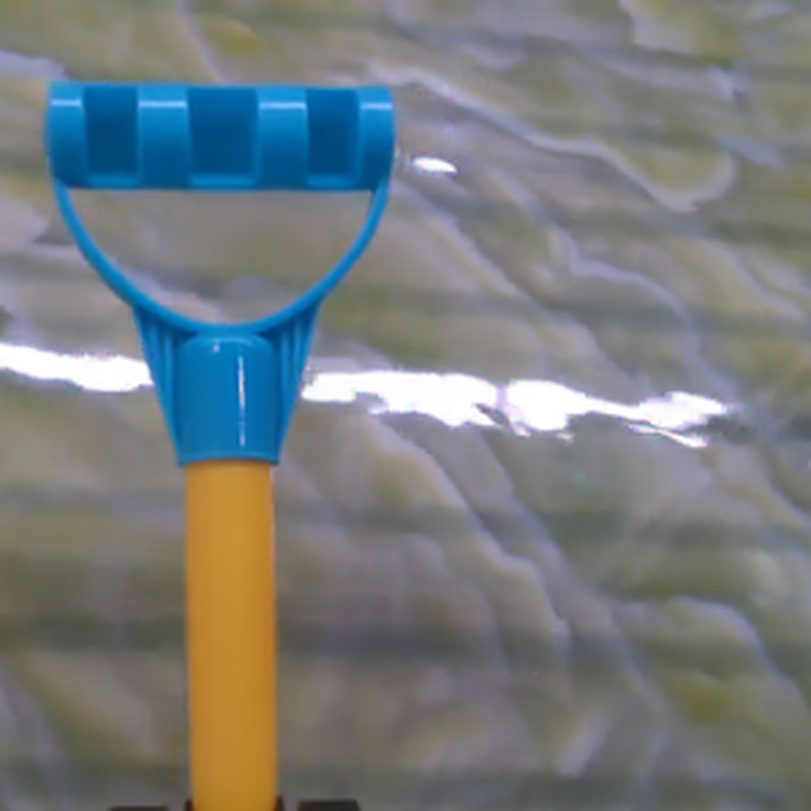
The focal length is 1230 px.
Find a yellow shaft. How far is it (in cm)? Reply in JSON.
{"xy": [232, 589], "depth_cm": 15.7}
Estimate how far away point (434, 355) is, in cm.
39.7
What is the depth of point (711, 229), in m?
0.443
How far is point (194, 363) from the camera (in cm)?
16.1
